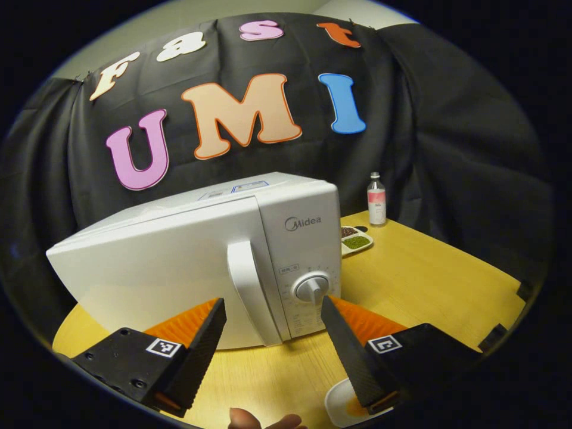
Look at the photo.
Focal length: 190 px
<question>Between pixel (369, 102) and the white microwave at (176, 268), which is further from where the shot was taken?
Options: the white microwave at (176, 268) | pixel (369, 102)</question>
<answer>pixel (369, 102)</answer>
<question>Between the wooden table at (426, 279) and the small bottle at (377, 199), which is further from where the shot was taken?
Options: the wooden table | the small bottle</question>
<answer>the small bottle</answer>
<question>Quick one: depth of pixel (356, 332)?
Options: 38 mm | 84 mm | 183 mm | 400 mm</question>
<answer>84 mm</answer>
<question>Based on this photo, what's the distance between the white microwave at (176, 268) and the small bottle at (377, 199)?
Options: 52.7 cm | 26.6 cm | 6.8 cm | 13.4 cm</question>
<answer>52.7 cm</answer>
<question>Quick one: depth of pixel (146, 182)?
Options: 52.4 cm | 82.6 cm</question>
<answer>52.4 cm</answer>
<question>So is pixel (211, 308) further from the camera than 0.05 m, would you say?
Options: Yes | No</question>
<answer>Yes</answer>
